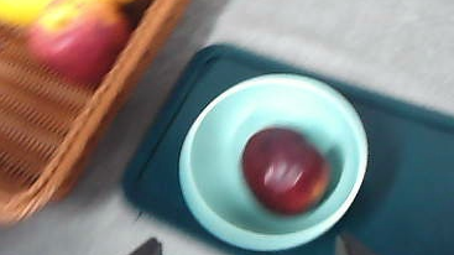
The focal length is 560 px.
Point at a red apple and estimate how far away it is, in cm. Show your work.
Position in the image: (287, 172)
Opposite edges: (250, 137), (317, 204)
Size in the image = √((317 − 250)² + (204 − 137)²) = 95 px
Physical size ≈ 6.3 cm
Distance from the camera = focal length × physical size ÷ size in the image = 560 × 6.3 ÷ 95 = 37.1 cm
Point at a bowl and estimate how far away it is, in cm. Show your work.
Position in the image: (298, 103)
Opposite edges: (206, 229), (341, 94)
Size in the image = √((341 − 206)² + (229 − 94)²) = 191 px
Physical size ≈ 12.6 cm
Distance from the camera = focal length × physical size ÷ size in the image = 560 × 12.6 ÷ 191 = 36.9 cm
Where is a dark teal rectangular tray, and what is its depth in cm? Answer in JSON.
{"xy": [429, 209], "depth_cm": 38.7}
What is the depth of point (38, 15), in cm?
44.8
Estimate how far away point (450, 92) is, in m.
0.43
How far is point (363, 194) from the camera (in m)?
0.40
